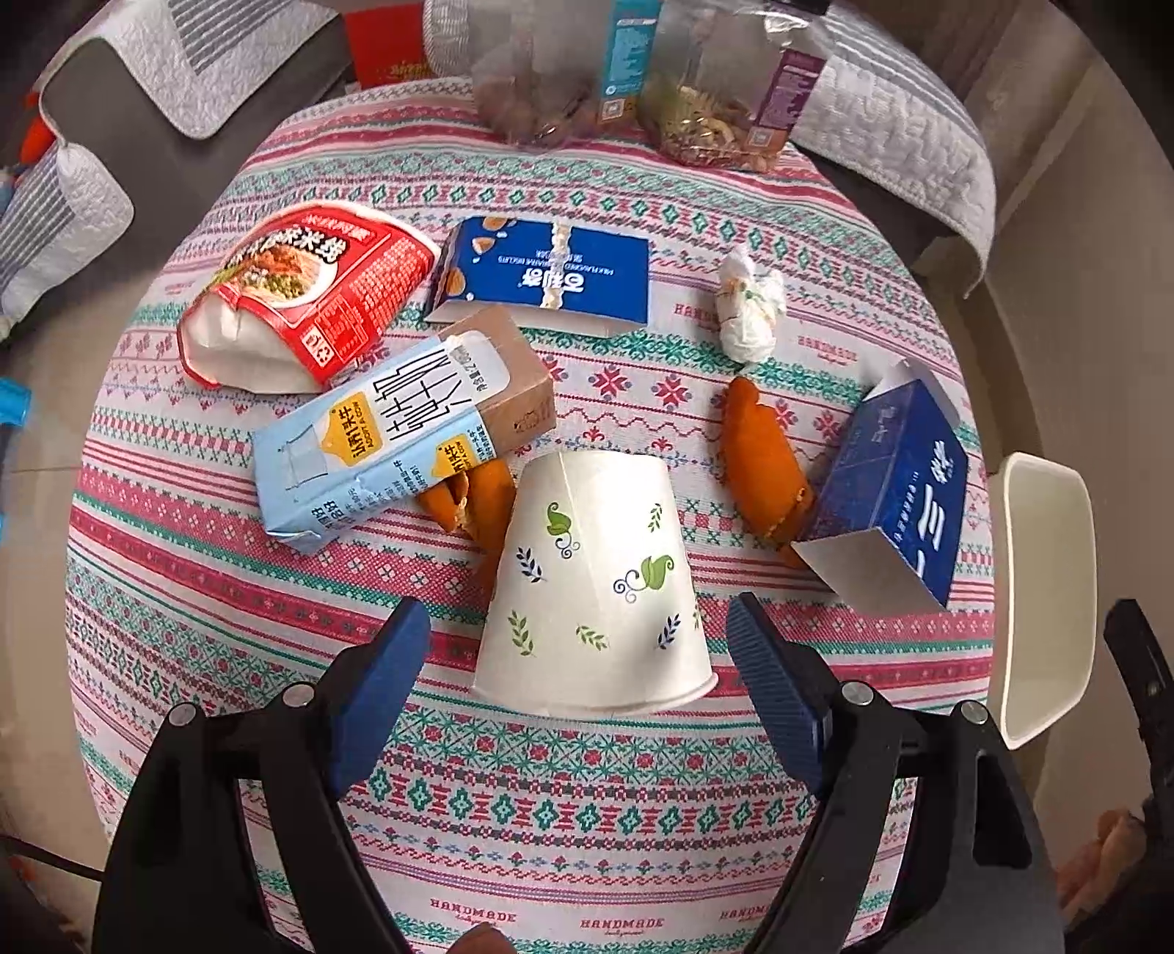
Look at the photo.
Query: For the white paper cup at (593, 627), is its width over 3 centimetres? Return a boolean.
Result: True
Query: Camera-to-blue box at (882, 534) range?
Result: It's 13 centimetres away.
Query: Depth reading at the white paper cup at (593, 627)?
Result: About 13 centimetres.
